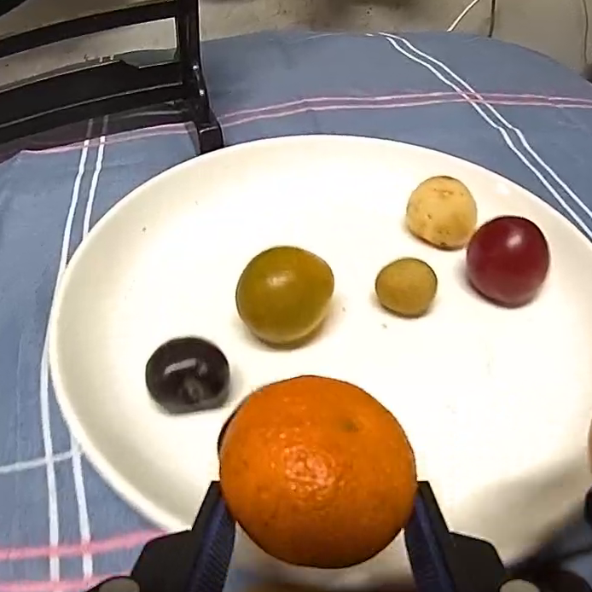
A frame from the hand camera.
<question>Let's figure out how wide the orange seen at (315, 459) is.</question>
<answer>Approx. 41 millimetres</answer>
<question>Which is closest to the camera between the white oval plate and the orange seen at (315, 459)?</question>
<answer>The orange</answer>
